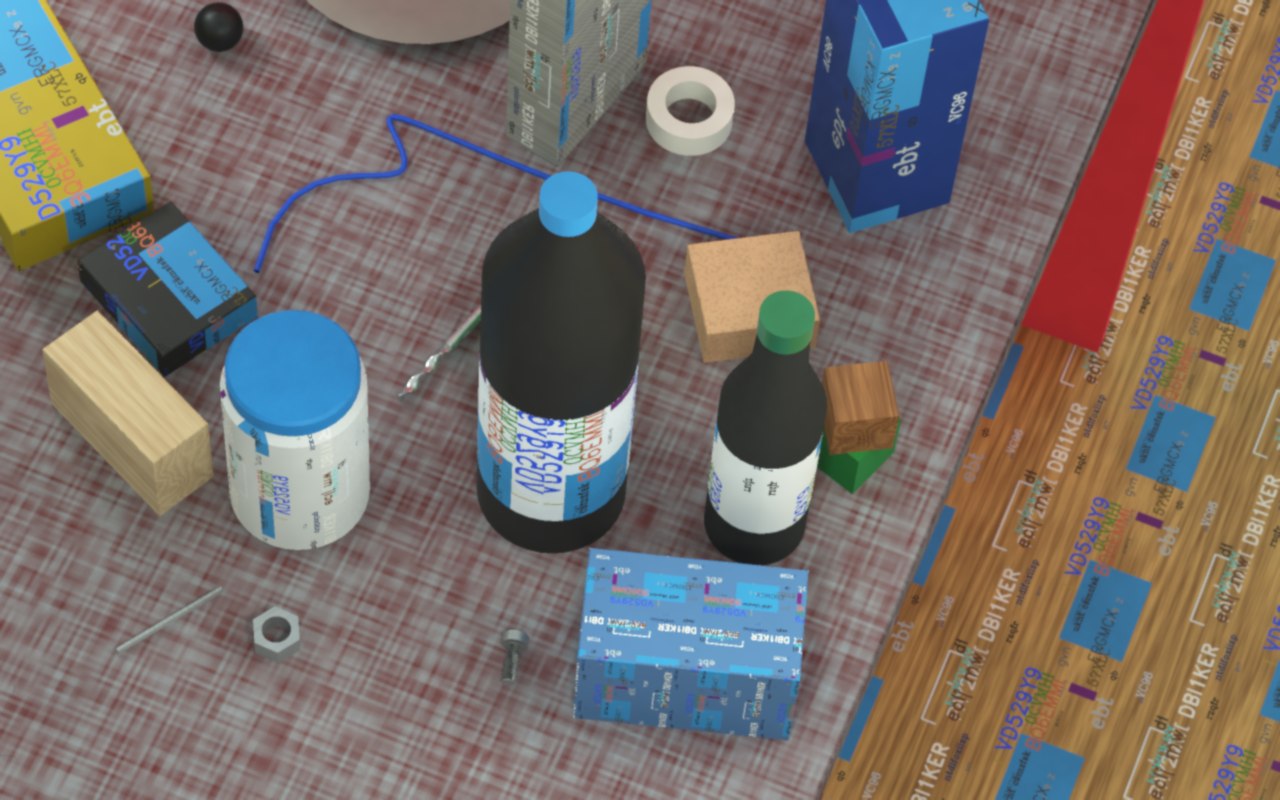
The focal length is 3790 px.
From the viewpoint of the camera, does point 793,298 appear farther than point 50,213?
No

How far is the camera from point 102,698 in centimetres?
214.2

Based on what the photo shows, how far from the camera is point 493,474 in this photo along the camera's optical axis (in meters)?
2.156

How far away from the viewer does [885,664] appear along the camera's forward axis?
3.068 m

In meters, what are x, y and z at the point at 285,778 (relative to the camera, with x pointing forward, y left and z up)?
(2.123, 0.199, -0.212)

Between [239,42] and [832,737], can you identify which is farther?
[239,42]

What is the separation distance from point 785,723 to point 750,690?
0.043 meters

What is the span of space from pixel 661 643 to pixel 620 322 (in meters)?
0.195

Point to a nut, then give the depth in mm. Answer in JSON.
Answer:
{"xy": [273, 621], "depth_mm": 2164}

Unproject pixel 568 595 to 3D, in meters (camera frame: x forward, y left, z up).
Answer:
(2.190, 0.041, -0.113)

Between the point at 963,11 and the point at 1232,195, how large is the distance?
1189 mm

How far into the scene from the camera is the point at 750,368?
2.066 m

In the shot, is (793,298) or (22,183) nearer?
(793,298)

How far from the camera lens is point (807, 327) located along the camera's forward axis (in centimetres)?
201.8

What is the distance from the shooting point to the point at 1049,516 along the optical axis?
3.145 meters

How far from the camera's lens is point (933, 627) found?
3087 mm

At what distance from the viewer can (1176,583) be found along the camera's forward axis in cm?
311.8

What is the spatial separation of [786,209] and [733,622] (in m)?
0.338
